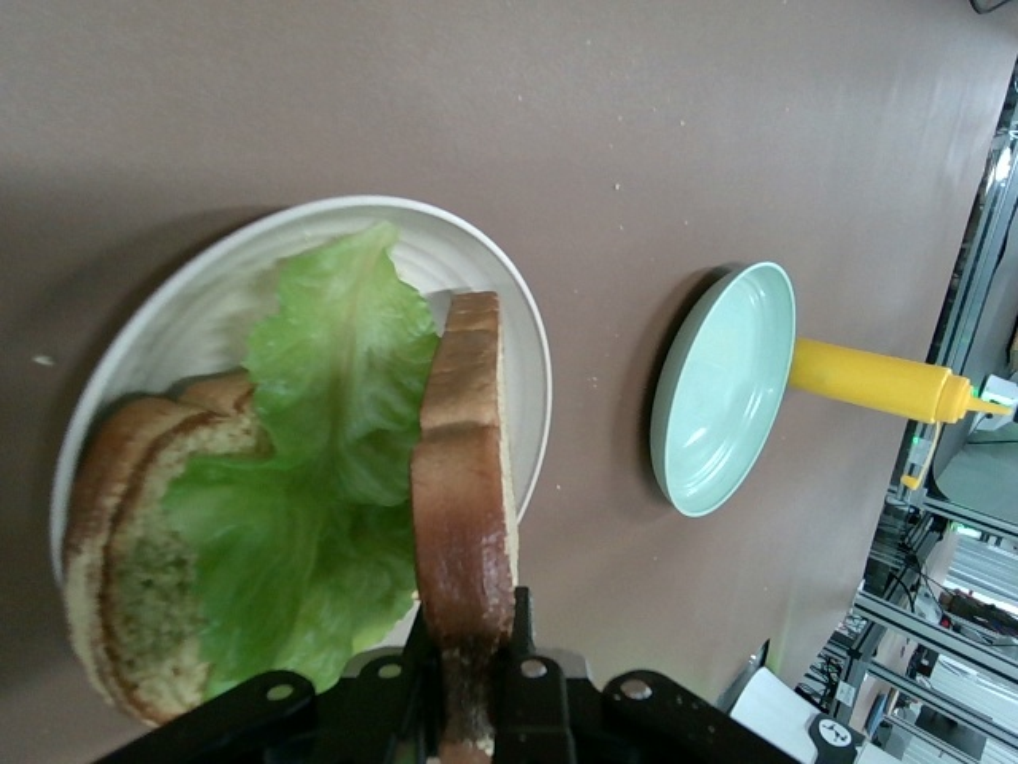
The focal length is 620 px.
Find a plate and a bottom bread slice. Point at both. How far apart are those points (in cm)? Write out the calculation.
Plate: at (191, 301), depth ≈ 18.2 cm
Bottom bread slice: at (135, 556), depth ≈ 16.6 cm
Difference in the image plane ≈ 7.2 cm
Depth difference = 18.2 - 16.6 = 1.6 cm
Total distance = √(difference in the image plane² + depth difference²) = √(7.2² + 1.6²) = 7.4 cm
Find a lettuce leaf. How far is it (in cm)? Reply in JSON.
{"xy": [325, 479], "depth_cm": 20.1}
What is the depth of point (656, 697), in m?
0.106
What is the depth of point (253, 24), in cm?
19.0
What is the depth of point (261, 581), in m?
0.190
